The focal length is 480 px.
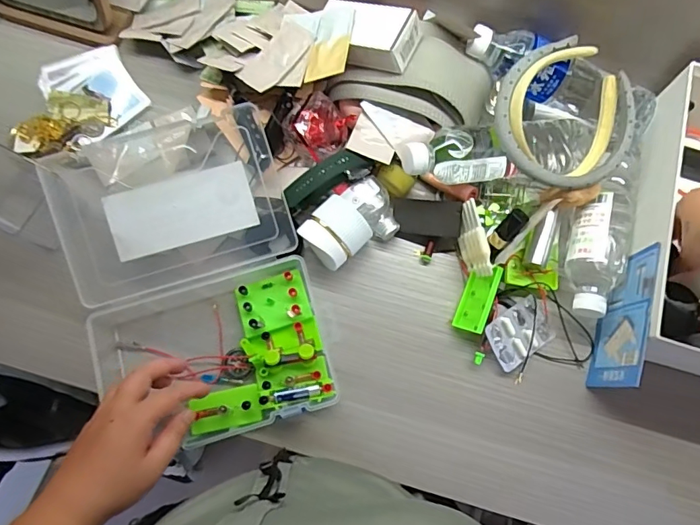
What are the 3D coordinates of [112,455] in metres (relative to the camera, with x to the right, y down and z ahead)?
(-0.190, 0.155, 0.398)

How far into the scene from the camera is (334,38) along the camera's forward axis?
1.685 ft

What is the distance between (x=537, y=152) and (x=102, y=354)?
1.678 feet

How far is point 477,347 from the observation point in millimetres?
524

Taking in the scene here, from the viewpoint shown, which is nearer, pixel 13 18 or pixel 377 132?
pixel 377 132

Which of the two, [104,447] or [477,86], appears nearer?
[104,447]

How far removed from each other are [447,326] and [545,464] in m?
0.175

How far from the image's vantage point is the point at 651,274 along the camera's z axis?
0.446m

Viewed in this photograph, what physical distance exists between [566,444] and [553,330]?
0.120 m

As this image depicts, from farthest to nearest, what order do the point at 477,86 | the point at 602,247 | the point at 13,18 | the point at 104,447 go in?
the point at 13,18 > the point at 477,86 > the point at 602,247 > the point at 104,447

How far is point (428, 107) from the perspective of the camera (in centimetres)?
52.0

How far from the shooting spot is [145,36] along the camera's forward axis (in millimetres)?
619

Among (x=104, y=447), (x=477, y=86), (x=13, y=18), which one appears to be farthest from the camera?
(x=13, y=18)

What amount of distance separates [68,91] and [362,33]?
364 mm

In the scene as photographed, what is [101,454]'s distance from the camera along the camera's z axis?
0.395m

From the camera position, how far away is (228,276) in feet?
1.719

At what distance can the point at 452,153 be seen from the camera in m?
0.492

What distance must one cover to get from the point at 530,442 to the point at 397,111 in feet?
1.258

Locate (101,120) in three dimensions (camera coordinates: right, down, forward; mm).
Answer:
(-295, -169, 594)

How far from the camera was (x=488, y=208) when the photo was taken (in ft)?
1.688

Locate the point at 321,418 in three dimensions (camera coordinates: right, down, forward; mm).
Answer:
(-29, 162, 504)

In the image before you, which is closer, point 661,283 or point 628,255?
point 661,283
